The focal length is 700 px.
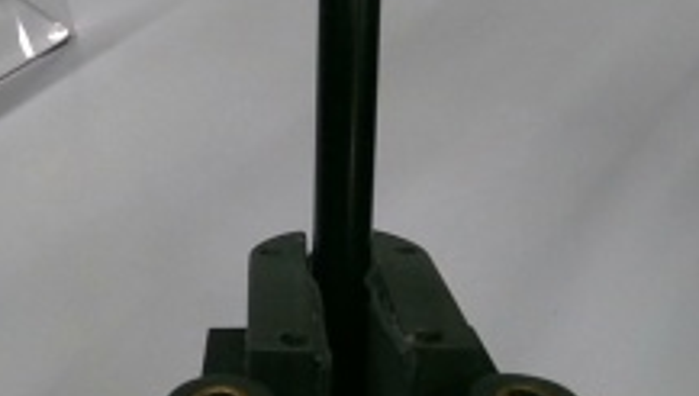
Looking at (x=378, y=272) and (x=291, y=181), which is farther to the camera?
(x=291, y=181)

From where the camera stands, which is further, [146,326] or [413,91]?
[413,91]

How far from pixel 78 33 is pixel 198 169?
90 millimetres

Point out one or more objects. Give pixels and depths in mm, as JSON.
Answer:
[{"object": "makeup brush", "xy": [346, 107], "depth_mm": 74}]

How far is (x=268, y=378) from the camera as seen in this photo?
0.07 meters

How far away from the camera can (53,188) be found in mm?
215

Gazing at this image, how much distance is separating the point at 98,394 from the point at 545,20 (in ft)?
0.70

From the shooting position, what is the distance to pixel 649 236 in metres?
0.21

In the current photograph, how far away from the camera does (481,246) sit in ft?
0.69

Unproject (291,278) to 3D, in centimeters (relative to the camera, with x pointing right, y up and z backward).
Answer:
(-0.7, -1.0, -8.6)

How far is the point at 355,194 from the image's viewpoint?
7.9 centimetres

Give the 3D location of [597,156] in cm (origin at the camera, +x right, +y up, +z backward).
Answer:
(7.8, 1.3, -23.6)

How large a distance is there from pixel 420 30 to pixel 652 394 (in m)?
0.16

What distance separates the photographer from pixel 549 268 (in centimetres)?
20.5

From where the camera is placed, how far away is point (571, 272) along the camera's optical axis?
0.20 metres

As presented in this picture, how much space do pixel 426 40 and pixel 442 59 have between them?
0.01 m

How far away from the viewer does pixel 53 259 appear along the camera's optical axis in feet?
0.65
